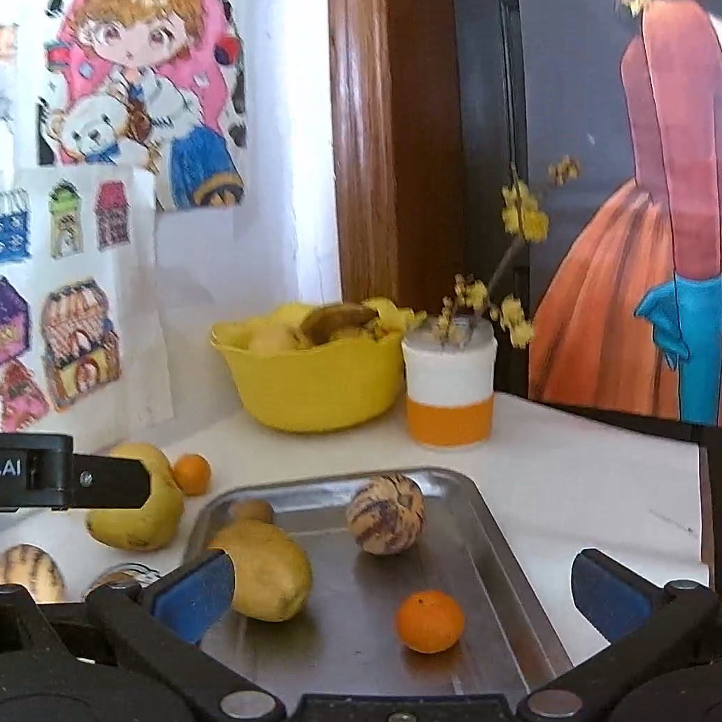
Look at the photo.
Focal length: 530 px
Can you confirm whether the small orange @ (429,619) is narrower than 0.023 metres?
1: No
2: Yes
Answer:
1
How must the small orange @ (429,619) translate in the camera frame (left/right, up/down, forward/back) to arrive where the metal tray @ (340,644) is?
1: left by 0.047 metres, down by 0.022 metres, forward by 0.017 metres
2: right by 0.047 metres, down by 0.022 metres, forward by 0.017 metres
3: right by 0.047 metres, up by 0.022 metres, forward by 0.017 metres
4: left by 0.047 metres, up by 0.022 metres, forward by 0.017 metres
Answer:
1
